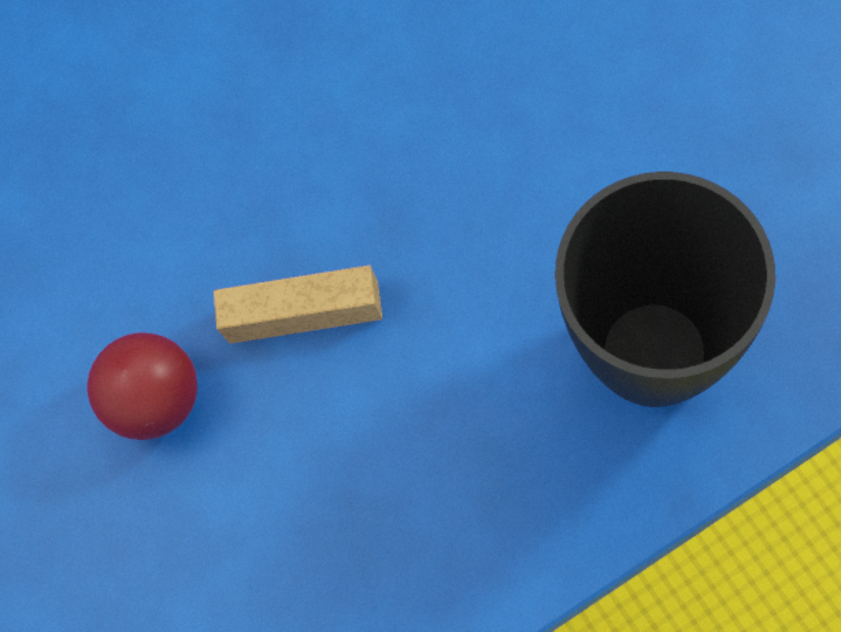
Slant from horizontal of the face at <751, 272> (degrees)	85
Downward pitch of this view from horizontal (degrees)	71
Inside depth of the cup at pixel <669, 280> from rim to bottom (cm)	12.8
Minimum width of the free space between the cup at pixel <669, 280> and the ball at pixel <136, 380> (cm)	20.2
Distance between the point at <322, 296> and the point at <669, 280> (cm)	18.4
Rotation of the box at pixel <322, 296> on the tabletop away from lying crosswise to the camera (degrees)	7
